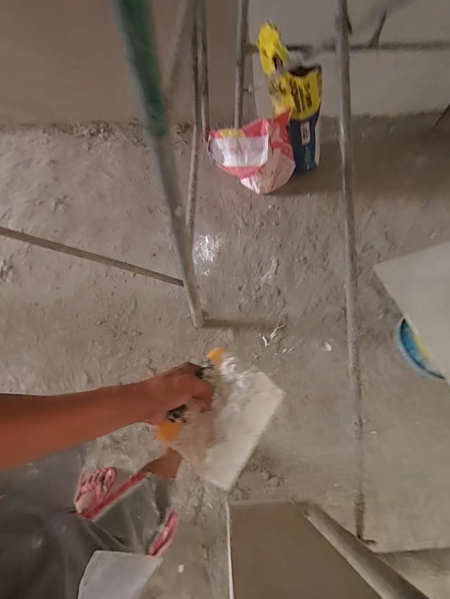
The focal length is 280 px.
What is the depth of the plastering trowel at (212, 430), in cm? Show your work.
Opposite edges: (261, 371), (199, 477)
Physical size ≈ 16.1 cm
Apparent size = √((261 − 199)² + (477 − 371)²) = 123 px
Distance from the camera = focal length × physical size / apparent size = 280 × 16.1 / 123 = 36.7 cm
